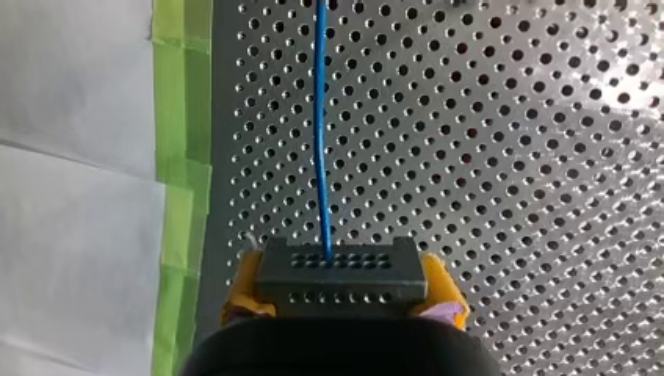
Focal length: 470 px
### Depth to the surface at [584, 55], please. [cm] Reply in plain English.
Close to 33.8 centimeters.

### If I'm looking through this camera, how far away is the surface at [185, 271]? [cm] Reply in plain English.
Maybe 45.1 centimeters.

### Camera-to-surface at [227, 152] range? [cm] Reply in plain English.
Looks like 40.7 centimeters.

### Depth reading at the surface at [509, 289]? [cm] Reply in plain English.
Its depth is about 40.0 centimeters.

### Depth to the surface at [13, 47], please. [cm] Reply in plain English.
Maybe 41.3 centimeters.

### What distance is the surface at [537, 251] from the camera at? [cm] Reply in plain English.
39.0 centimeters.

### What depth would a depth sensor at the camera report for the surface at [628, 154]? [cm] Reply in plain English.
That's 35.3 centimeters.

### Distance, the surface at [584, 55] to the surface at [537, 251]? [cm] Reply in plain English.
Approximately 15.5 centimeters.

